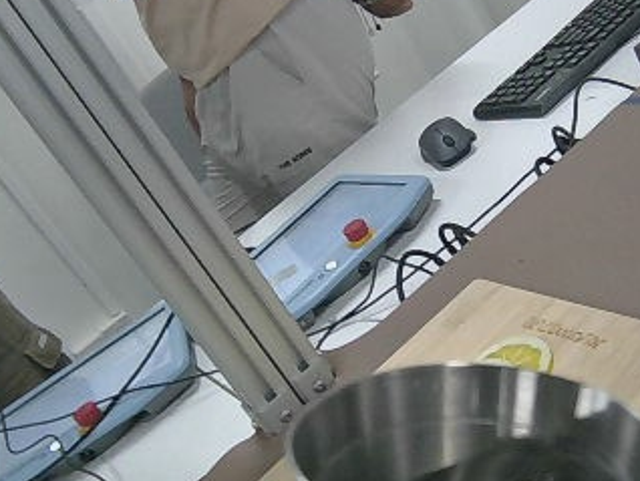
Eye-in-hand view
| nearer to lens (the spot at (216, 312) / the spot at (590, 53)) | the spot at (216, 312) |
| distance from camera to the spot at (592, 284) | 61.3 cm |
| less depth (the spot at (618, 323) vs the spot at (296, 453)) | the spot at (296, 453) |
| the spot at (149, 198) depth value | 61.1 cm |
| distance from camera to the spot at (272, 47) | 144.6 cm |
| the spot at (618, 323) → the spot at (592, 284) length | 8.1 cm |
